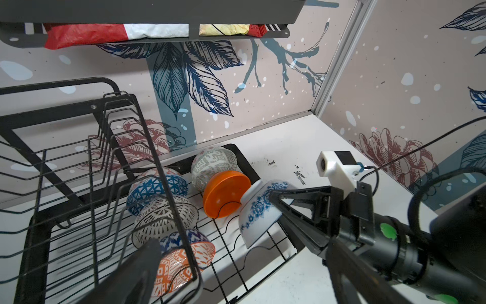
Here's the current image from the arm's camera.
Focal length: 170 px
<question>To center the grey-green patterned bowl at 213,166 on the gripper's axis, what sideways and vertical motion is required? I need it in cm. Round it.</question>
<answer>8 cm to the left and 16 cm down</answer>
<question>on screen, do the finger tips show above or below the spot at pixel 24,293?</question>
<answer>above</answer>
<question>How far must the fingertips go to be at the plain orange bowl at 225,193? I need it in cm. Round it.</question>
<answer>30 cm</answer>
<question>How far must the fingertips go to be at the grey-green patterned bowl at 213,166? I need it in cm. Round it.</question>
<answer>37 cm</answer>
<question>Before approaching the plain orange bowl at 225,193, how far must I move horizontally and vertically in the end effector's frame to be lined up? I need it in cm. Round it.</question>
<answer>4 cm to the left and 17 cm down</answer>
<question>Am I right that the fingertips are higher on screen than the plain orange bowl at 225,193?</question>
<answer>no</answer>
